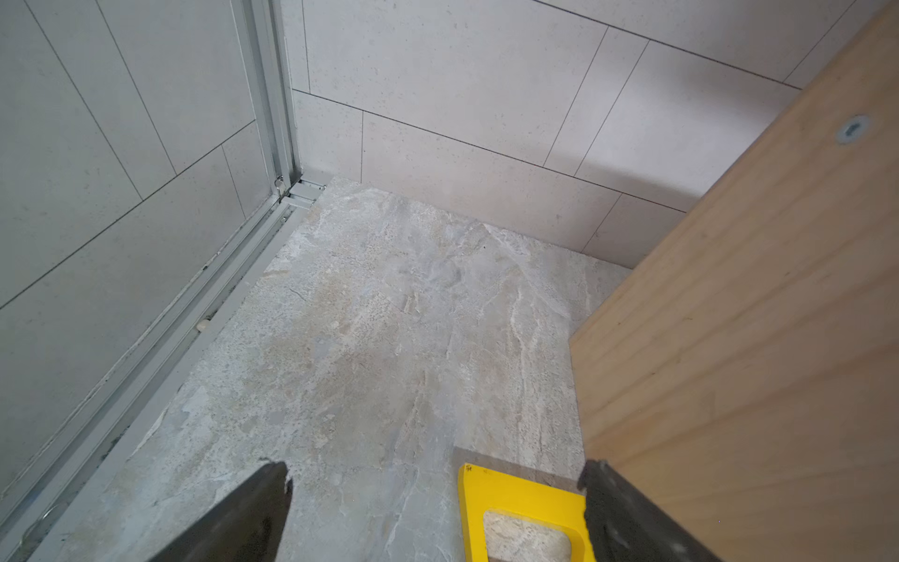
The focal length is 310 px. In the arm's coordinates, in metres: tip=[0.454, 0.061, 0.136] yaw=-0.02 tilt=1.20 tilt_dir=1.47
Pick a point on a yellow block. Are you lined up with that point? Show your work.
Yellow block: at (491, 490)
Where the gripper would land if lowered straight down: (393, 532)
Offset right in the picture: about 0.060 m
Offset up in the picture: about 0.020 m
Picture right, in the arm's axes = (cos(yaw), sin(yaw)) = (cos(-0.02), sin(-0.02)) = (1.000, -0.020)
Picture up, in the arm's axes = (-sin(yaw), cos(yaw)) = (0.020, 1.000)
Move = offset right * picture right + offset up * picture up = 0.060 * (1.000, -0.020) + 0.020 * (0.020, 1.000) = (0.060, 0.019) m
Goal = tip + move = (0.454, 0.061) + (0.060, 0.019) = (0.514, 0.080) m
Distance to move = sqrt(0.060^2 + 0.019^2) = 0.063 m
Lined up (within 0.02 m)? 0.063 >= 0.02, so no
